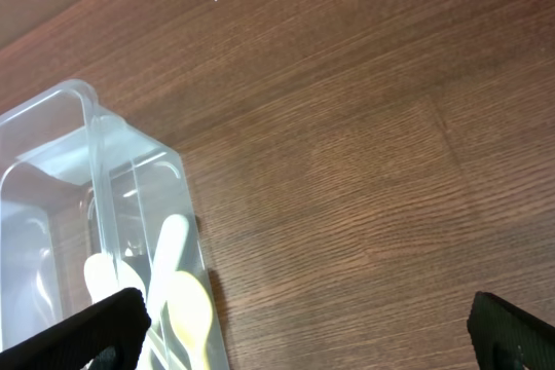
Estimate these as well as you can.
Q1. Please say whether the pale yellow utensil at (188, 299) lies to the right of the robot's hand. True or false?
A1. False.

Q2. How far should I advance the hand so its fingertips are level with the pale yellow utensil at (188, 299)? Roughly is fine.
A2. ~4 in.

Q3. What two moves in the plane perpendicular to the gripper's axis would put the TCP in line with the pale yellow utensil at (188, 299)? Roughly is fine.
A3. Left by 3 in / down by 4 in.

